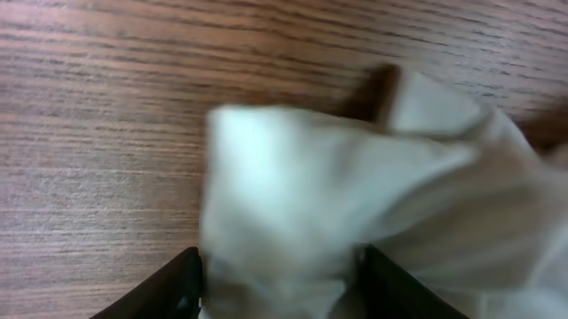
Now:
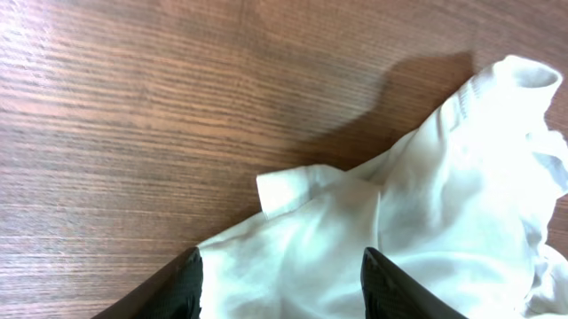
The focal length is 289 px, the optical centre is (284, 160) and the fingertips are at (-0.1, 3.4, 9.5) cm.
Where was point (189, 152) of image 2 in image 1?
[194, 77]
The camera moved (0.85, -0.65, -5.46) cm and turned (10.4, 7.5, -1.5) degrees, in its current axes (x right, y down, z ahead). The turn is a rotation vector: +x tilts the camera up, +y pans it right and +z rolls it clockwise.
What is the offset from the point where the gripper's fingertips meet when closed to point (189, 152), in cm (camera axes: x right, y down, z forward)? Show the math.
Match in image 1: (194, 77)
Lens distortion: small
Without the rotation = (194, 77) rotated by (-10.4, -7.5, 1.5) degrees = (156, 126)
Shift in x = 156 − 189 = -33 px
Pixels from centre = 156 − 284 = -128 px
Depth = (focal length × move right − pixels from centre × move ahead) / shift = (289 × 0.85 − (-128) × (-5.46)) / (-33) = (245.65 − 698.88) / (-33) = -453.23 / (-33) = 13.7 cm
Right of the camera = (x − centre x) × depth / focal length = (189 − 284) × 13.7 / 289 = -4.5 cm
Down from the camera = (y − centre y) × depth / focal length = (152 − 160) × 13.7 / 289 = -0.4 cm
Offset = (right, down, depth) − fingertips = (-4.5, -0.4, 13.7) − (-0.1, 3.4, 9.5) = (-4.4, -3.8, 4.2) cm
Would closing now pinch that exact spot? no
